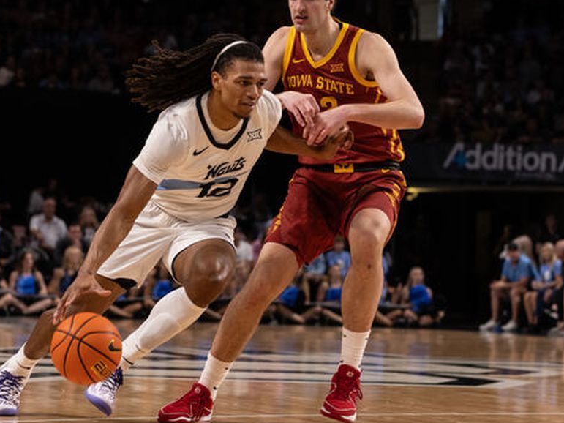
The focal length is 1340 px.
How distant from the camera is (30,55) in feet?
74.4

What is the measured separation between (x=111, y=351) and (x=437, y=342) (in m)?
9.66

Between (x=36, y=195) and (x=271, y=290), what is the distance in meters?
15.4

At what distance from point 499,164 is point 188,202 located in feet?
54.9

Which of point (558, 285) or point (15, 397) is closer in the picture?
point (15, 397)

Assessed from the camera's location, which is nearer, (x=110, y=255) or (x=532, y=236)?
(x=110, y=255)

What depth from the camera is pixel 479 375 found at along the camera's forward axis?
9872 mm

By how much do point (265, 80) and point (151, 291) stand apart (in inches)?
484

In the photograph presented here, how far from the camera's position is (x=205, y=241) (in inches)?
241

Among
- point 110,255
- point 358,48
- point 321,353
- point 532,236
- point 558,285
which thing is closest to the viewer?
point 110,255

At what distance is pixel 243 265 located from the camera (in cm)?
1843

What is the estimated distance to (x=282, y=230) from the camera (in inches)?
255

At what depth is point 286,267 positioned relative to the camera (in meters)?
6.36

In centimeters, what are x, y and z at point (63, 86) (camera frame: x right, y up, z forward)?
(-363, 207, 2217)

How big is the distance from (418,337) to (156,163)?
35.3 ft

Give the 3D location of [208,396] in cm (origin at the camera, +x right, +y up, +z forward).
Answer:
(-34, -84, 611)

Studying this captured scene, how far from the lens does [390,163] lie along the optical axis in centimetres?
670

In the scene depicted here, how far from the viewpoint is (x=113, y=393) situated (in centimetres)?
610

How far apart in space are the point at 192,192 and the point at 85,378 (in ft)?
3.39

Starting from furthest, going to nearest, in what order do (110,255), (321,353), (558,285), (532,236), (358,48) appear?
1. (532,236)
2. (558,285)
3. (321,353)
4. (358,48)
5. (110,255)

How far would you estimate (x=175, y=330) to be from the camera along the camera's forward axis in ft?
20.5

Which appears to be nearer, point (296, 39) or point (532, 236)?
point (296, 39)

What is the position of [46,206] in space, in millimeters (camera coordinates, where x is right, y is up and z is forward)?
(-3214, 74, 18267)
